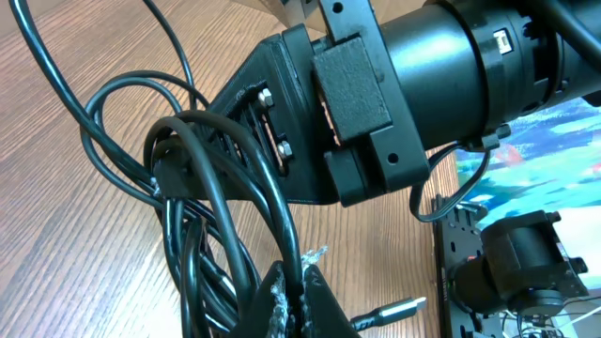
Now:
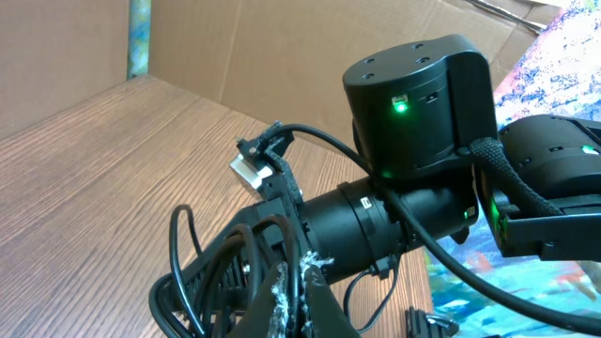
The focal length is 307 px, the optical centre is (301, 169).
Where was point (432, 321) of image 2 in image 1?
[460, 207]
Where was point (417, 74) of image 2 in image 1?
out of view
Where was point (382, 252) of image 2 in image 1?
moved
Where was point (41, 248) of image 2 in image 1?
[52, 154]
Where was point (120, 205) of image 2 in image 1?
[124, 109]
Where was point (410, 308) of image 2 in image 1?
[437, 196]
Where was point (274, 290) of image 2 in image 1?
on the gripper
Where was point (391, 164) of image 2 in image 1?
moved
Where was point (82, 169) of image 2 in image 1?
[77, 75]
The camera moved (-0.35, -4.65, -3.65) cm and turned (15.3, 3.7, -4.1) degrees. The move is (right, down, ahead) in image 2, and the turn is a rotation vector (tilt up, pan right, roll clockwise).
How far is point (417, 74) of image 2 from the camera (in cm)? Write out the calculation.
In image 1: out of view, so can't triangulate
Depth by eye ≈ 14.2 cm
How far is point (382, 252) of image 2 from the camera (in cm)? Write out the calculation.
In image 1: it moved, so can't triangulate
Depth by eye ≈ 18.0 cm
